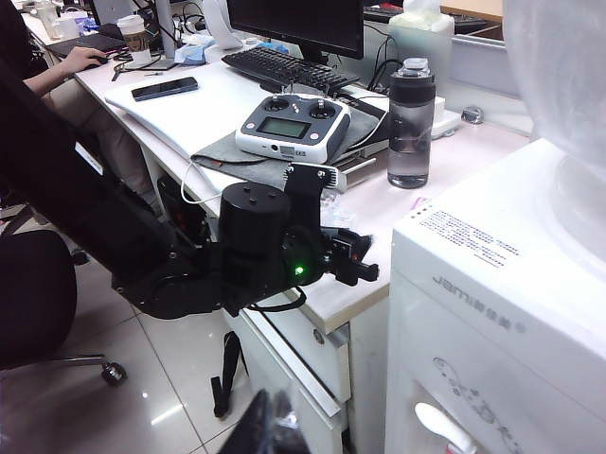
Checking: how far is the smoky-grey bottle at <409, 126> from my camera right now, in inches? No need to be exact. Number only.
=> 27
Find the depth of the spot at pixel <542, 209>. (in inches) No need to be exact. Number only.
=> 12
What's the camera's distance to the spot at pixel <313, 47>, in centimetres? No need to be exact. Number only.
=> 101
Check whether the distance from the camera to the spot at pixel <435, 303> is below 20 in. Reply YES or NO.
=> YES
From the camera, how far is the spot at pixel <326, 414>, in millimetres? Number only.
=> 646
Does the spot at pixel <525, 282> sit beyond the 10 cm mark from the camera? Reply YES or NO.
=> YES
